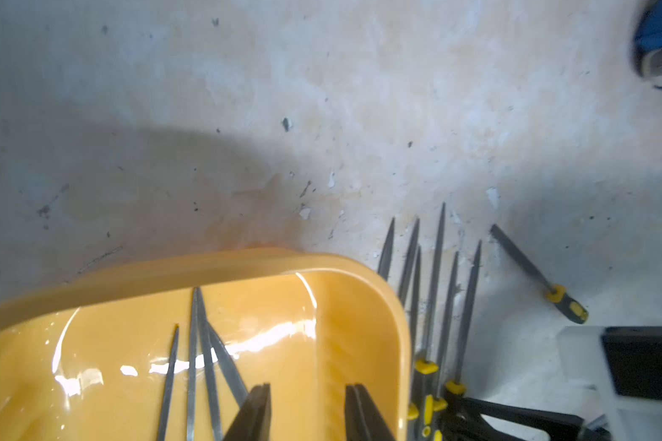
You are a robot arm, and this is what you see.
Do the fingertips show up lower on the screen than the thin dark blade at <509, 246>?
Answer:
yes
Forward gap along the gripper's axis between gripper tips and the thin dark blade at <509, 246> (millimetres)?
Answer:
about 153mm
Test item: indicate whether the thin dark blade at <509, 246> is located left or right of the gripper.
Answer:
right
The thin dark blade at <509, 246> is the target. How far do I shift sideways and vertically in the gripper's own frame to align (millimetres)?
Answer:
169mm to the right, 29mm down
